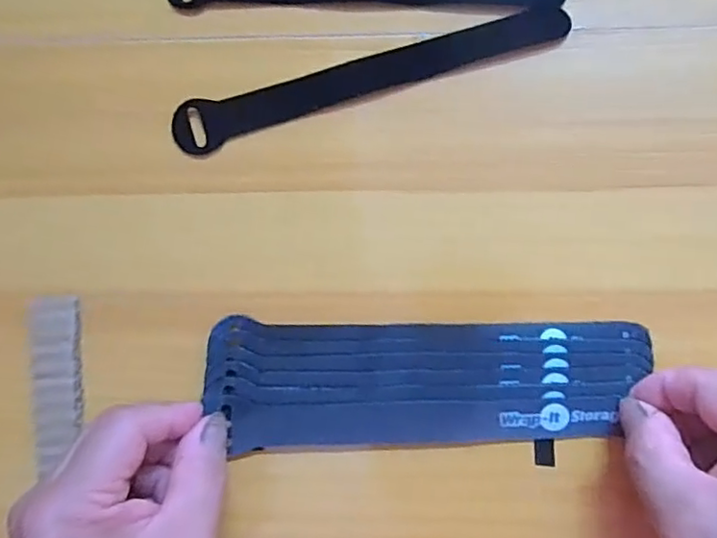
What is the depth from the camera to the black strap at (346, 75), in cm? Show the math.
Edges: (173, 135), (562, 10)
Actual size parallel to the image plane ≈ 20.0 cm
Size in pixels = sqrt((562 - 173)^2 + (135 - 10)^2) = 409 px
Focal length ≈ 610 px
Depth = focal length * actual size / size in pixels = 610 * 20.0 / 409 = 29.8 cm
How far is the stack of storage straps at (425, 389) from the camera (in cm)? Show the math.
Edges: (204, 361), (652, 369)
Actual size parallel to the image plane ≈ 20.3 cm
Size in pixels = sqrt((652 - 204)^2 + (369 - 361)^2) = 448 px
Depth = focal length * actual size / size in pixels = 610 * 20.3 / 448 = 27.6 cm
